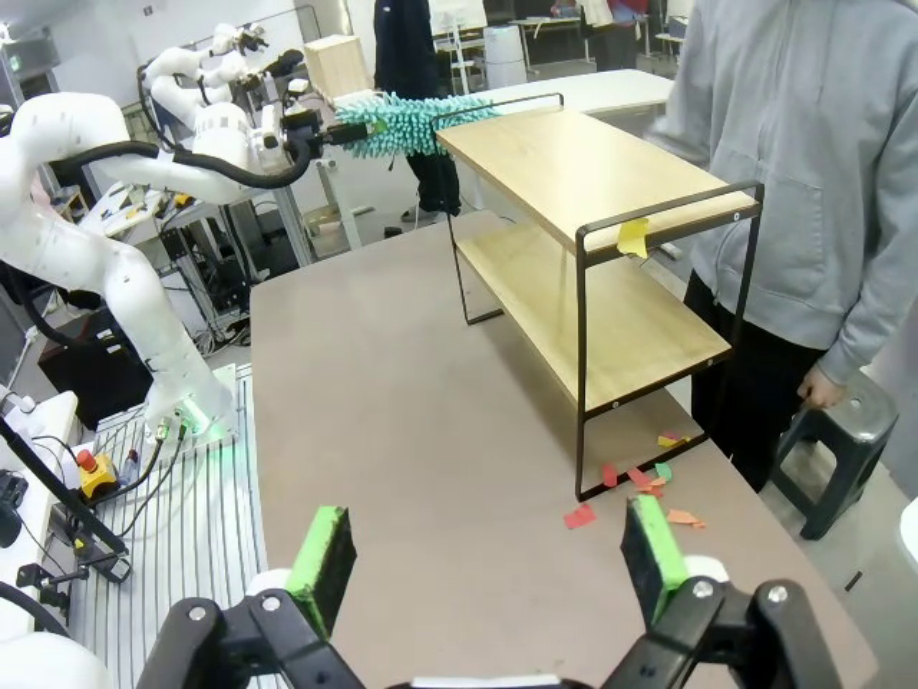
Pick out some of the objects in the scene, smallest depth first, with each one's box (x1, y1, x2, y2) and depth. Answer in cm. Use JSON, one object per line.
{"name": "yellow paper scrap", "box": [617, 218, 650, 258], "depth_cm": 38.8}
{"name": "orange paper scrap", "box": [667, 510, 704, 528], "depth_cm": 55.9}
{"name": "wooden two-tier shelf", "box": [436, 103, 765, 501], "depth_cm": 58.4}
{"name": "red paper scrap", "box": [564, 505, 597, 530], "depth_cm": 59.0}
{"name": "red paper scrap", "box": [602, 464, 618, 488], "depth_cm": 61.7}
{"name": "red emergency stop button", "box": [76, 449, 98, 472], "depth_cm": 85.8}
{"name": "wooden box", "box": [304, 34, 373, 100], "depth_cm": 213.7}
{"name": "white trash bin", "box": [483, 26, 526, 89], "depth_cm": 420.7}

